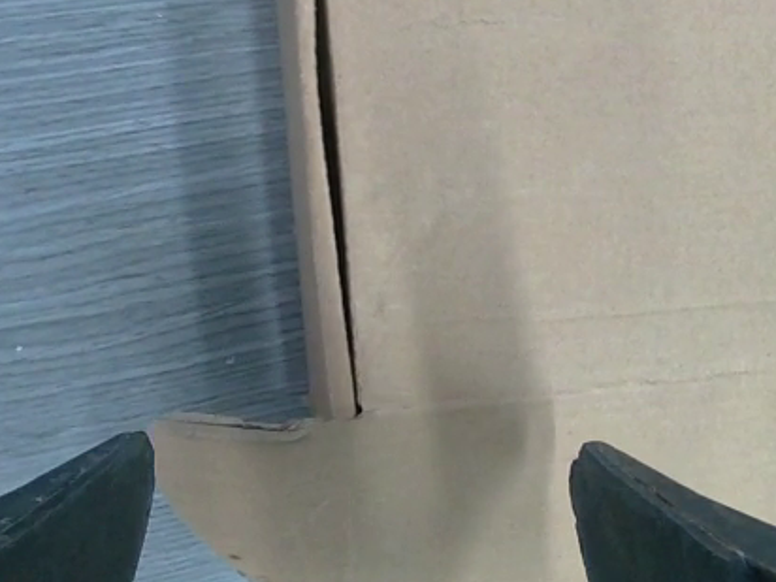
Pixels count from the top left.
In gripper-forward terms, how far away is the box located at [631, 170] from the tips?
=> 5.9cm
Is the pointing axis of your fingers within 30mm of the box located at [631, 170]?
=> no
